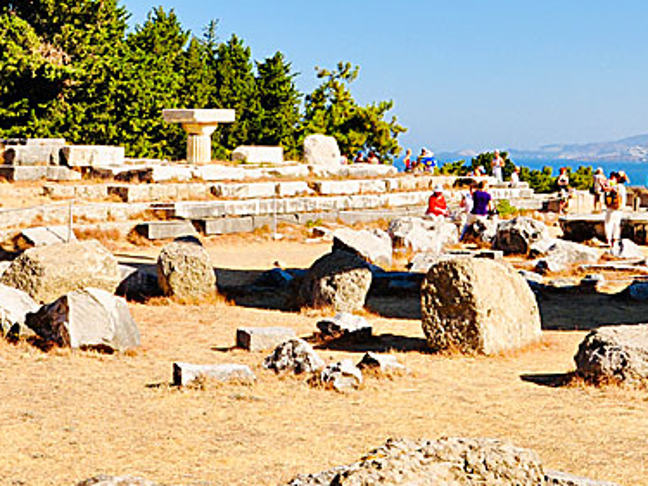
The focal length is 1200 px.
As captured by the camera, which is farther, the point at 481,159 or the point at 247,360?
the point at 481,159

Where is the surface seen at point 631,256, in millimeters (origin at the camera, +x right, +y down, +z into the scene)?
(5788, 255, 22625)

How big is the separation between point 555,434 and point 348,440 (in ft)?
5.22

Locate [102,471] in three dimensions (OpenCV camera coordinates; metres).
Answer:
(-1.49, 1.53, 8.21)

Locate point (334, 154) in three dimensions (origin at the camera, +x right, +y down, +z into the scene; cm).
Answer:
(32, -275, 3737)

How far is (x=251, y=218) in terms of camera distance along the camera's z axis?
90.3 ft

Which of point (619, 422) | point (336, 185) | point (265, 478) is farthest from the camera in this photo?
point (336, 185)

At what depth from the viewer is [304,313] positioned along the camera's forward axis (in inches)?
633

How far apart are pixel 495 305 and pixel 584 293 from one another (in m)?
6.17

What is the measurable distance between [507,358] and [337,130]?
118 feet

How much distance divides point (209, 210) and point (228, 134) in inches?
848

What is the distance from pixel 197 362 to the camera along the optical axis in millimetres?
12543

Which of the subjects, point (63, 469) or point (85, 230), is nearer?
point (63, 469)

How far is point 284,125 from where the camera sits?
48011 mm

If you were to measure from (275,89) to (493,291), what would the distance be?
120ft

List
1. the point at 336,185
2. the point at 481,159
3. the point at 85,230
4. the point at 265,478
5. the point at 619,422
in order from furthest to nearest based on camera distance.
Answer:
the point at 481,159, the point at 336,185, the point at 85,230, the point at 619,422, the point at 265,478

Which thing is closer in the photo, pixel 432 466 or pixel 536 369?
pixel 432 466

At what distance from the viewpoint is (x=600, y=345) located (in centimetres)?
1121

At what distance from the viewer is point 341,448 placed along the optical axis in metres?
8.84

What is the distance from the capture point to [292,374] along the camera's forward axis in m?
11.5

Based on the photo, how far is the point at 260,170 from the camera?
31584 mm

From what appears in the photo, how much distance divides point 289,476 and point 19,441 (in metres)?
2.30

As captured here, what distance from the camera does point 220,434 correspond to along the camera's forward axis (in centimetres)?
928
